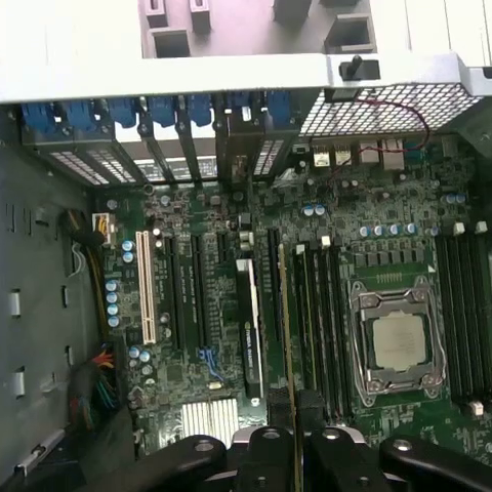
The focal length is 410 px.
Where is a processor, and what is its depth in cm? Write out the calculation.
Location: (399, 341)
Opposite edges: (397, 312), (402, 370)
Size in pixels = √((402 − 397)² + (370 − 312)²) = 58 px
Actual size ≈ 4.8 cm
Distance = focal length × actual size ÷ size in pixels = 410 × 4.8 ÷ 58 = 33.9 cm
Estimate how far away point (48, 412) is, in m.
0.220
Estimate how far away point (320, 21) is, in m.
0.361
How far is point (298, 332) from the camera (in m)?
0.330
